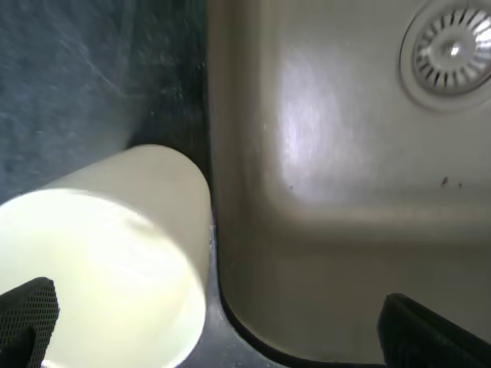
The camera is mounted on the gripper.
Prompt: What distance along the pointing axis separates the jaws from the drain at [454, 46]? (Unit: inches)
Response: 10.3 inches

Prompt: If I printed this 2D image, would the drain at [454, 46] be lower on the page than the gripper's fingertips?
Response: no

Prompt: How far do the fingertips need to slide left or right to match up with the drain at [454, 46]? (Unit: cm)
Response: 21.1 centimetres right

